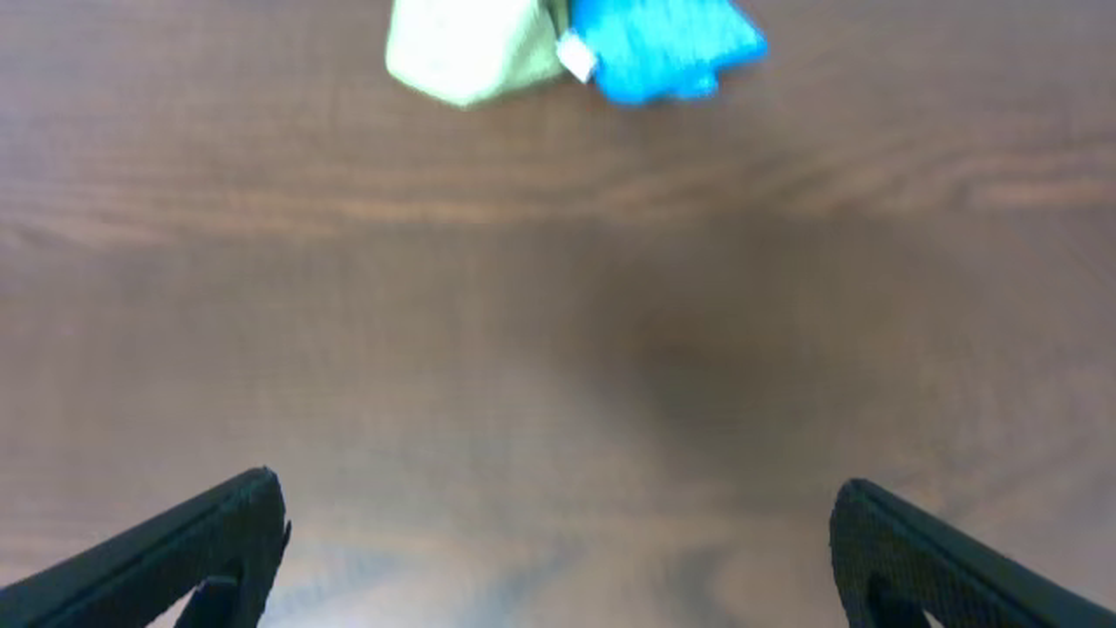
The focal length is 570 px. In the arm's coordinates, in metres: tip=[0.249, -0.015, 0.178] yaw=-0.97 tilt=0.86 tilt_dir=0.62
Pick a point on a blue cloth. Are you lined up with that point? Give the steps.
Blue cloth: at (665, 42)
Spot straight below the gripper: (562, 552)
Offset right in the picture ≈ 0.063 m
Offset up in the picture ≈ 0.285 m
Picture right, in the arm's axes = (cos(yaw), sin(yaw)) = (cos(-0.97), sin(-0.97)) = (0.565, -0.825)
Picture up, in the arm's axes = (-sin(yaw), cos(yaw)) = (0.825, 0.565)
Move = offset right * picture right + offset up * picture up = 0.063 * (0.565, -0.825) + 0.285 * (0.825, 0.565) = (0.271, 0.109) m
Target = tip + move = (0.249, -0.015) + (0.271, 0.109) = (0.520, 0.094) m
Distance to move = sqrt(0.271^2 + 0.109^2) = 0.292 m
Lined up (within 0.02 m)? 0.292 >= 0.02, so no
